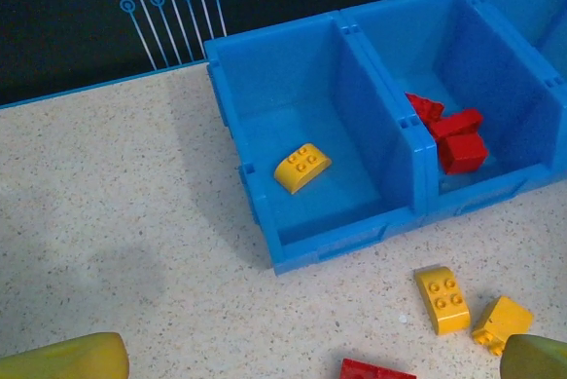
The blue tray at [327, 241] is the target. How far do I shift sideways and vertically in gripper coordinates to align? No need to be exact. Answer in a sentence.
In gripper coordinates, pointing the fingers straight at the blue tray at [327, 241] calls for a shift of 1 cm right and 10 cm down.

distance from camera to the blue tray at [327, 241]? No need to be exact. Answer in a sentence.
The z-distance from the camera to the blue tray at [327, 241] is 34 cm.

